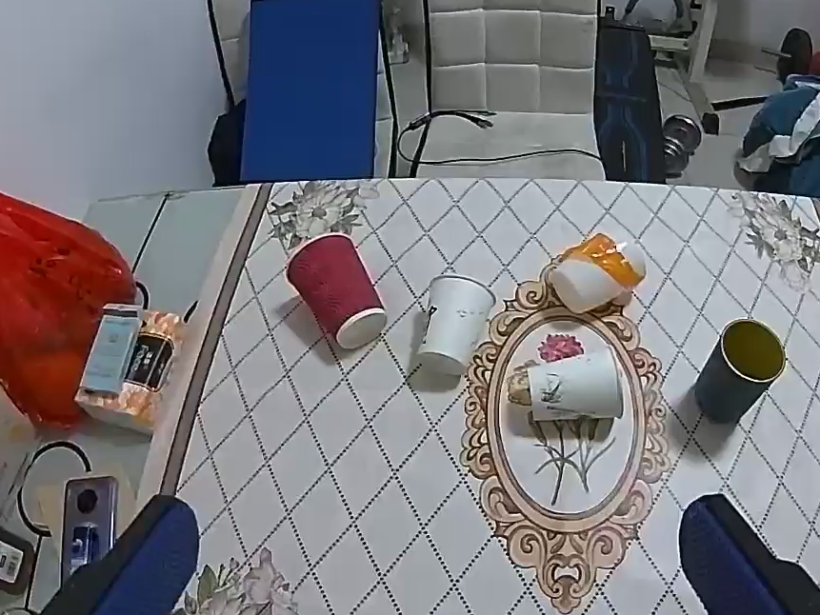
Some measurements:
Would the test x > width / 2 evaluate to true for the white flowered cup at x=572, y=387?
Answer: Yes.
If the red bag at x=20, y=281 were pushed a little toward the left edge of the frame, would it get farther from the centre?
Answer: Yes.
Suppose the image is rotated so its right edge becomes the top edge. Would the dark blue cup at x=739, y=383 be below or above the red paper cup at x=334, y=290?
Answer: Above.
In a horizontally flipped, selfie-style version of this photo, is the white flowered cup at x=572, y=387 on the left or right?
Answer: Left.
